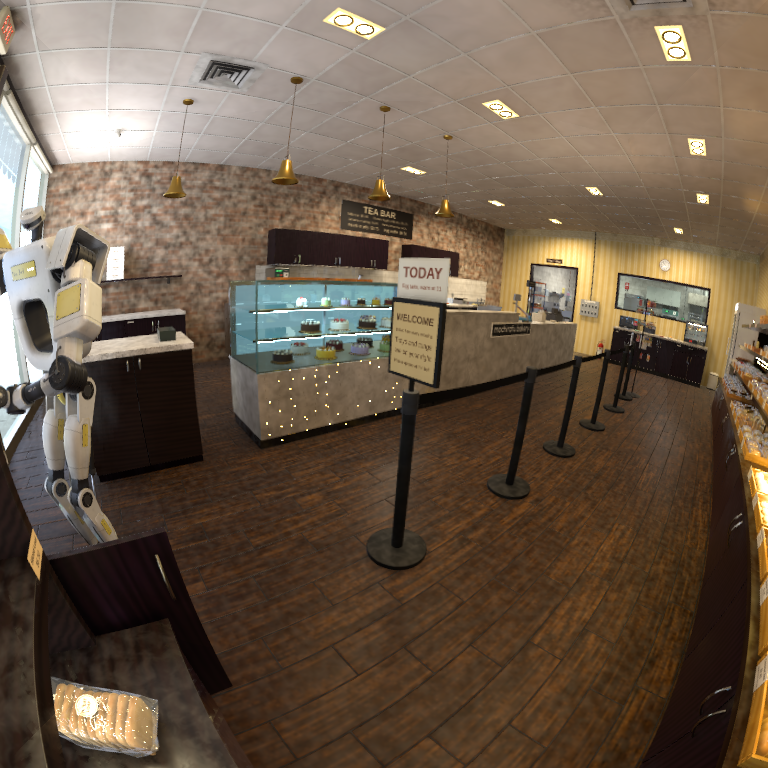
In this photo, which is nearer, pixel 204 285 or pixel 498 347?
pixel 498 347

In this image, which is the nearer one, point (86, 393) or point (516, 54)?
point (86, 393)

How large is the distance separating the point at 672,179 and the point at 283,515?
18.782ft

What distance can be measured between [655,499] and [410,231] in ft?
22.89

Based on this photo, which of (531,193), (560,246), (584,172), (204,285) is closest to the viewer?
(584,172)

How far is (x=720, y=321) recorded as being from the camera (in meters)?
5.56

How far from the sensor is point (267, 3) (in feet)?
4.20

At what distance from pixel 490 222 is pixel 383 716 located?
10.36 meters

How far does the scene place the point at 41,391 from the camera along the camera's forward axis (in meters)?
0.74

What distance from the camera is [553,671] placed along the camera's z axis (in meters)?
1.00

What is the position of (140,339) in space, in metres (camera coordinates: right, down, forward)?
(-1.808, -0.330, 2.245)

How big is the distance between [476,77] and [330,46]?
1.24 meters

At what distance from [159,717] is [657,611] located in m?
2.02

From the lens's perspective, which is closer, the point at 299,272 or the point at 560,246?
the point at 299,272

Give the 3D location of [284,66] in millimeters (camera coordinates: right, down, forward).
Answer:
(-838, -2675, 2124)

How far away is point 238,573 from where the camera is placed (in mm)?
1484

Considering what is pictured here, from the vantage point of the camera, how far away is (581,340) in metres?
8.53

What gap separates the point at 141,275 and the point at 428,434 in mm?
4646

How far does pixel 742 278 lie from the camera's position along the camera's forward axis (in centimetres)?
492.4

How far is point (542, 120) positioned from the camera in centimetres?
277.7

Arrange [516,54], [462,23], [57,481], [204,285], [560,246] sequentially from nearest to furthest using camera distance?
[57,481] → [462,23] → [516,54] → [204,285] → [560,246]

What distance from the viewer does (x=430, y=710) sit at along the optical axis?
0.89 m

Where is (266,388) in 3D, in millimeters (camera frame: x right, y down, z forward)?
(-890, 34, 2636)
